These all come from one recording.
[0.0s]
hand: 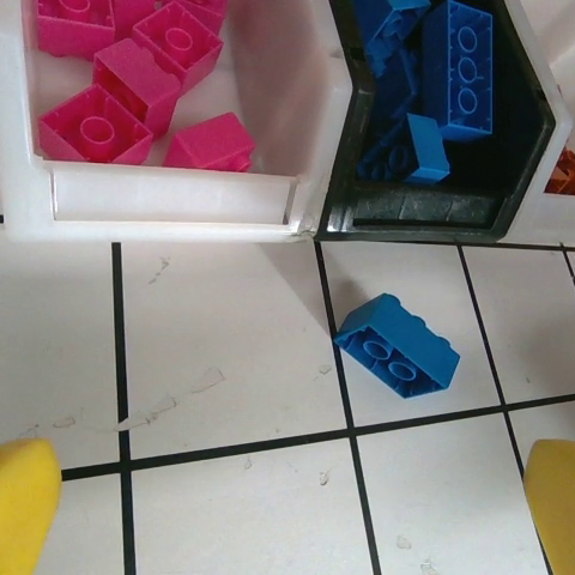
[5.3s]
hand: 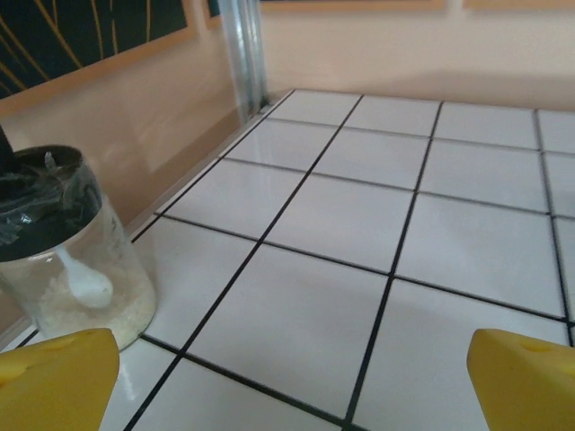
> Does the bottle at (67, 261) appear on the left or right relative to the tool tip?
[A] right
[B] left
[B]
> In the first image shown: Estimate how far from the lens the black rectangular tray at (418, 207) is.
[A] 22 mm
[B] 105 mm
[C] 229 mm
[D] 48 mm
[C]
